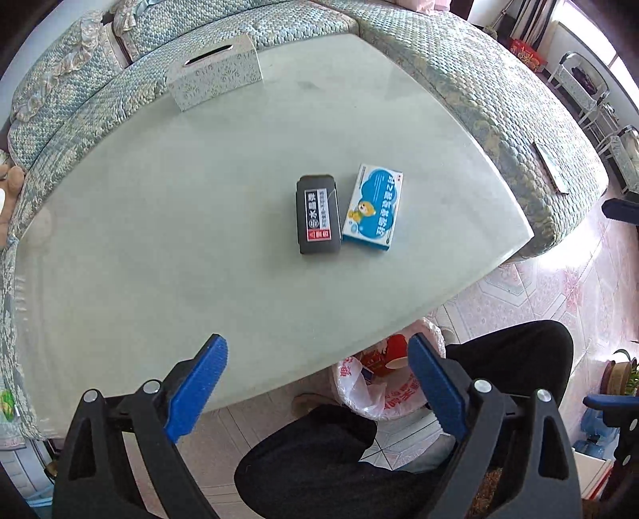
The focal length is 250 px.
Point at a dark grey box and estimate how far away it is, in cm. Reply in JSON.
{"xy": [318, 214], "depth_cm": 29.2}
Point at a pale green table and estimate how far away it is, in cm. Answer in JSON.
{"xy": [159, 239], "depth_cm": 32.3}
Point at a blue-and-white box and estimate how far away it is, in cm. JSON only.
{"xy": [374, 208], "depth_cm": 29.6}
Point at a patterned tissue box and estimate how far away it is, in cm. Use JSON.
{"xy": [215, 72], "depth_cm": 32.8}
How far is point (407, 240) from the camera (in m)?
0.31
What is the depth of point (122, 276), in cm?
31.3
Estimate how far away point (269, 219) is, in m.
0.32
